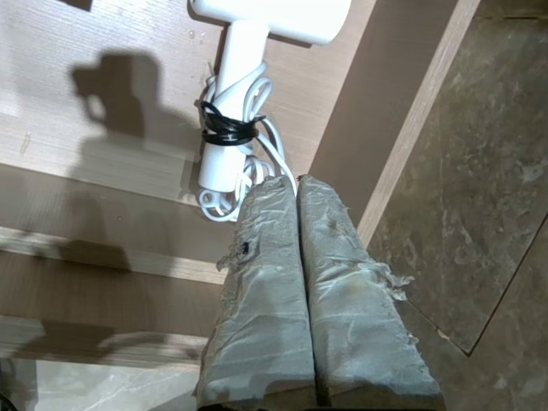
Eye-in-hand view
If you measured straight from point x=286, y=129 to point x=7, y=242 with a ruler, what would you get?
27.9 centimeters
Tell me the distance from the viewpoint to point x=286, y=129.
47.5 centimeters
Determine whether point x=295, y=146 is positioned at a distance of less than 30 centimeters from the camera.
no
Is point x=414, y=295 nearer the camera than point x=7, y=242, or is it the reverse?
point x=7, y=242
